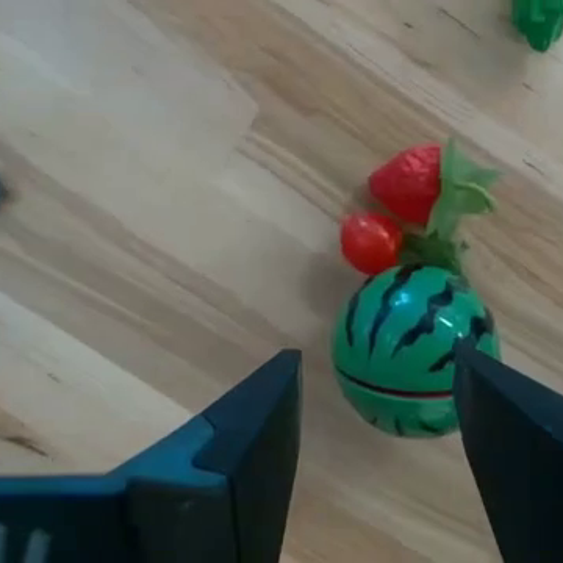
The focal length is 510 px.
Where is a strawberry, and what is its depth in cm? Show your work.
Pixel: (408, 180)
Opposite edges: (404, 150), (404, 221)
Apparent size = 221 - 150 = 71 px
True size ~ 2.8 cm
Depth = focal length * true size / apparent size = 510 * 2.8 / 71 = 20.1 cm
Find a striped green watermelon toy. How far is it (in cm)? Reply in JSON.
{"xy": [413, 347], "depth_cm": 16.6}
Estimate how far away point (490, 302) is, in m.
0.220
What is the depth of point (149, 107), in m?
0.213
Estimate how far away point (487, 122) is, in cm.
21.5
